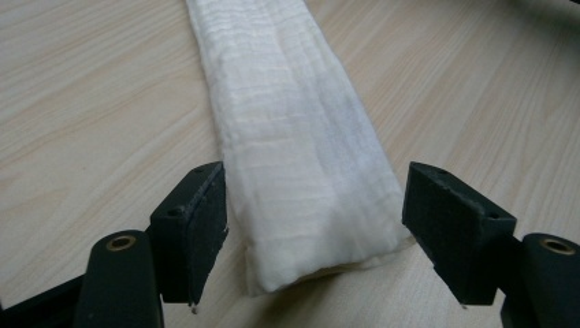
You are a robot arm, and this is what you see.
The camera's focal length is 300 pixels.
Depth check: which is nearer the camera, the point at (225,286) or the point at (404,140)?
Of the point at (225,286) and the point at (404,140), nearest the camera position is the point at (225,286).
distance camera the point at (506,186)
In this image, the depth of the point at (506,186) is roughly 160 mm.
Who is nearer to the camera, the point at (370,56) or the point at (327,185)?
Comparing the point at (370,56) and the point at (327,185), the smaller distance from the camera belongs to the point at (327,185).
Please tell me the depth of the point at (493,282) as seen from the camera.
By my estimate, the point at (493,282) is 69 mm from the camera.
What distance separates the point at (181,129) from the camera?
The range from the camera to the point at (181,129) is 154 mm.
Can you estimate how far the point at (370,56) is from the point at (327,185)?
The point at (370,56) lies at a distance from the point at (327,185) of about 103 mm.
